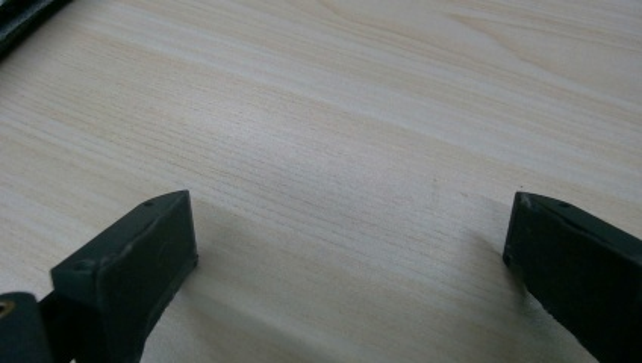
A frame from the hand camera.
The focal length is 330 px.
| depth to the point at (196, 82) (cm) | 13.0 |
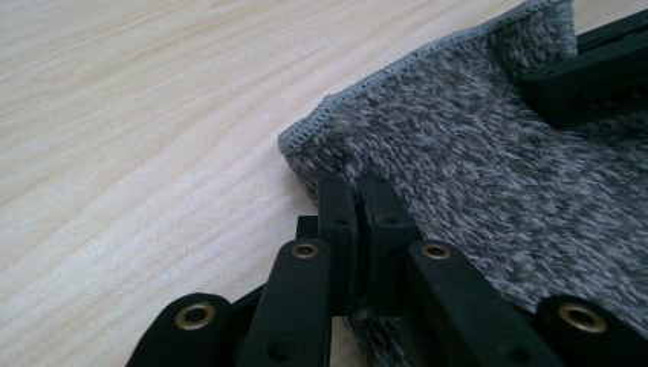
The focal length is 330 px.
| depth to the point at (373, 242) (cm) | 7.5 |
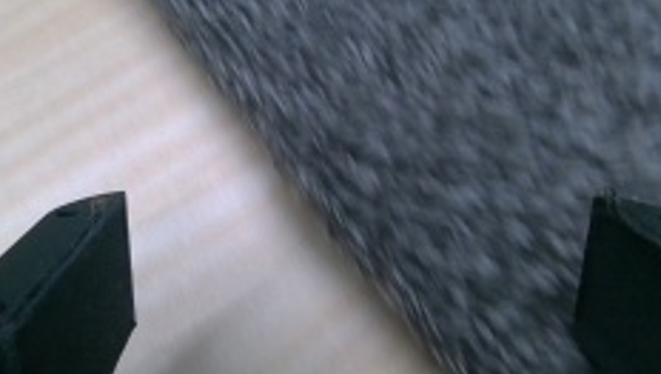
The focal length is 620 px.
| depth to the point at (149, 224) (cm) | 12.6 |
